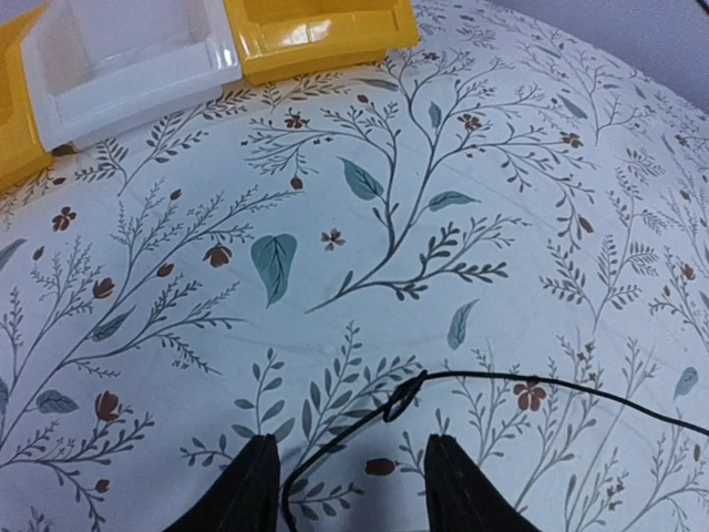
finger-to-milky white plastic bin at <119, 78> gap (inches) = 8.2
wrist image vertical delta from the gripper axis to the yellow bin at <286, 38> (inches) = up by 4.8
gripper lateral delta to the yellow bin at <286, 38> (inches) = left by 1.5
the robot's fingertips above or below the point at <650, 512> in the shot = above
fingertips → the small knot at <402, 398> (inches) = 1.4
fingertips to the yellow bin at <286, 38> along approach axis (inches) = 6.5
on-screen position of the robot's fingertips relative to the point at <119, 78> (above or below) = below
